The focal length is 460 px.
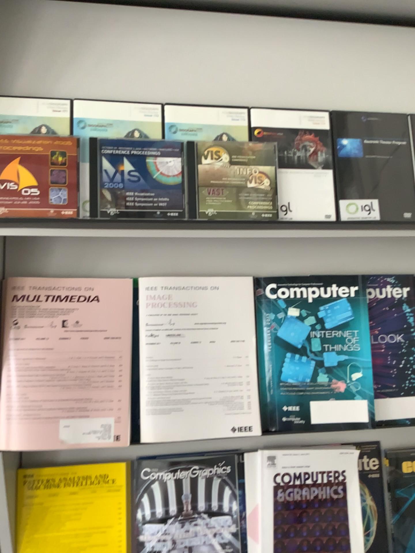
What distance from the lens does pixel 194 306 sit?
804mm

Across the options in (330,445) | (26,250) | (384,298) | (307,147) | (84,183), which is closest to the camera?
(84,183)

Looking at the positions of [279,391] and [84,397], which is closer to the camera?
[84,397]

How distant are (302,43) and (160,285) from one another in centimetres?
48

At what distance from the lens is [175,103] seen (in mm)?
727

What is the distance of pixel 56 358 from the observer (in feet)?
2.48

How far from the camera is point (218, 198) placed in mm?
694

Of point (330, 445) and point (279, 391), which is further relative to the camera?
point (330, 445)

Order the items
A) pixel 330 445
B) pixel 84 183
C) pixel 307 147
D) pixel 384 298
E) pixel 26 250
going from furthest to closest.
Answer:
pixel 330 445 > pixel 384 298 > pixel 26 250 > pixel 307 147 > pixel 84 183

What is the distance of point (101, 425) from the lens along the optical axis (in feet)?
2.46

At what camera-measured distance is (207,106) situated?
0.73 metres

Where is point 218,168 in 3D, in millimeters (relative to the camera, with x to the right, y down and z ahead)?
(18, -156, 701)

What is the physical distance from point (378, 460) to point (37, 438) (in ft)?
2.28

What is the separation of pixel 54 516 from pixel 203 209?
2.11ft

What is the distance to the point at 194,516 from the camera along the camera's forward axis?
2.94ft

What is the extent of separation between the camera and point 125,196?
2.22 ft

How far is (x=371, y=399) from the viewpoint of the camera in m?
0.83

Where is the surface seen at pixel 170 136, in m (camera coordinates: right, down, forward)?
(-0.06, -0.21, 0.70)

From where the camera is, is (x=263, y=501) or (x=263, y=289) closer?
(x=263, y=289)

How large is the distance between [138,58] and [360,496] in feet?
3.09

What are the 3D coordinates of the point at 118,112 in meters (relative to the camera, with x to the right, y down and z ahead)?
(-0.14, -0.24, 0.71)

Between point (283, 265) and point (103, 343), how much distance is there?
14.1 inches

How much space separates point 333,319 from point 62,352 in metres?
0.48
